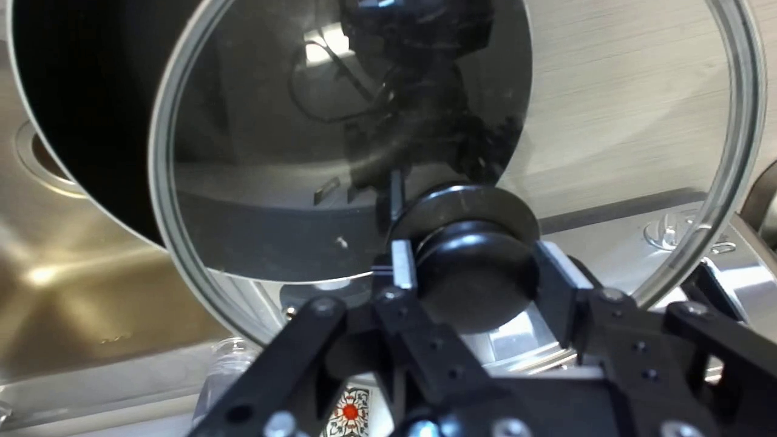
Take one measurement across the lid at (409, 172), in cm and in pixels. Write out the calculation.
Real span ≈ 24.2 cm
Opposite edges: (150, 172), (748, 172)
Span in pixels = 748 - 150 = 598 px
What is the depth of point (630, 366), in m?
0.091
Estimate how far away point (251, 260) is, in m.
0.209
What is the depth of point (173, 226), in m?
0.191
